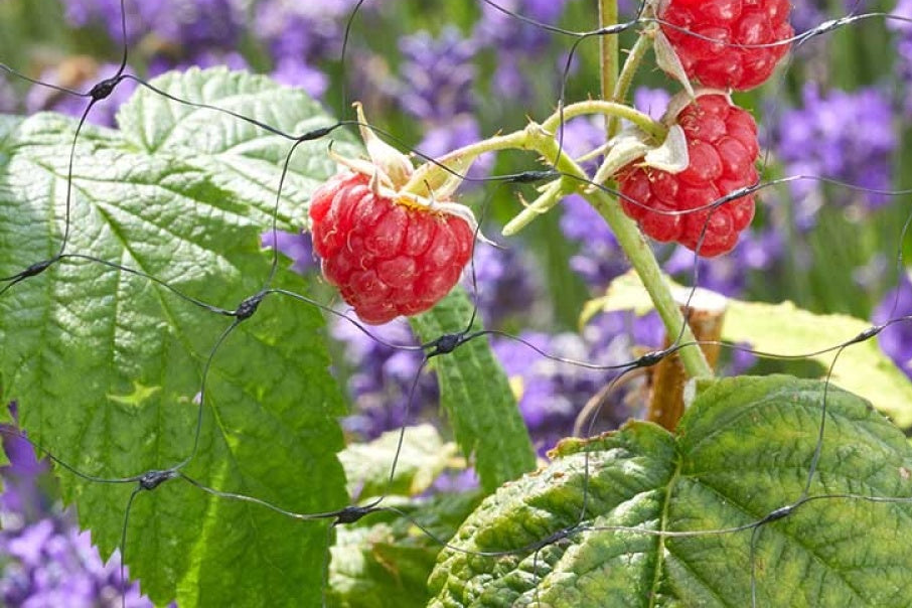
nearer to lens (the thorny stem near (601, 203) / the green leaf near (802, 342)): thorny stem
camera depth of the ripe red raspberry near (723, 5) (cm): 29.8
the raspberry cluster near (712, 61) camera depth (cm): 30.2
